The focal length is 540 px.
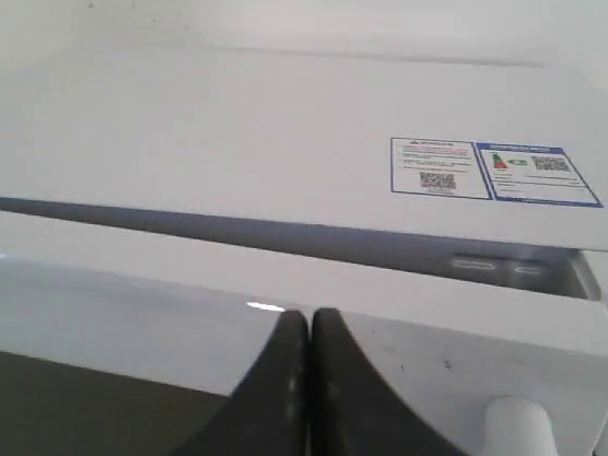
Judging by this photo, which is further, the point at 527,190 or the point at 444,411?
the point at 527,190

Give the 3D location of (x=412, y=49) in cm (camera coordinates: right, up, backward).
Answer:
(9.8, 16.1, -48.1)

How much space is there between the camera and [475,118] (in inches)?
13.36

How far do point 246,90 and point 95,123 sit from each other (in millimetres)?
111

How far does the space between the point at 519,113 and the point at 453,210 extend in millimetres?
147

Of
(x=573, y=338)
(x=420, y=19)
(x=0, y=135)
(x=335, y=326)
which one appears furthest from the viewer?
(x=420, y=19)

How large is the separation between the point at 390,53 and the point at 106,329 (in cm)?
37.4

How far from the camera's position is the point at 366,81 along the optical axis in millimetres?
409

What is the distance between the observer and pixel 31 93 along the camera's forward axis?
0.381 metres

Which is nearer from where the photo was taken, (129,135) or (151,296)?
(151,296)

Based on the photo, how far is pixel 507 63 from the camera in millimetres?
471

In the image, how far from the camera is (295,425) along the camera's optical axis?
0.249 feet

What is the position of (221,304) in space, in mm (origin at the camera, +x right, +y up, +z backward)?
(-28, -26, -188)

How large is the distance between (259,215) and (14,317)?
10.5cm

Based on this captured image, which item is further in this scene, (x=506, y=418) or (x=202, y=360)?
(x=202, y=360)

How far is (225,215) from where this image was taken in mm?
237

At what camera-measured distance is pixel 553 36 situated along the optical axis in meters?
0.451

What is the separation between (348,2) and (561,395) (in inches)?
15.49

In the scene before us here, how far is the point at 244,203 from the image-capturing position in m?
0.247

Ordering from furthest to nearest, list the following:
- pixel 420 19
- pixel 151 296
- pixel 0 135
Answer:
pixel 420 19 → pixel 0 135 → pixel 151 296

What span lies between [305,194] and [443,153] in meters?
0.088

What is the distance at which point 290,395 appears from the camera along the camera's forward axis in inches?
3.27

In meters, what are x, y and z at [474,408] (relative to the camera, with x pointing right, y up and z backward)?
(0.055, -0.059, -0.179)
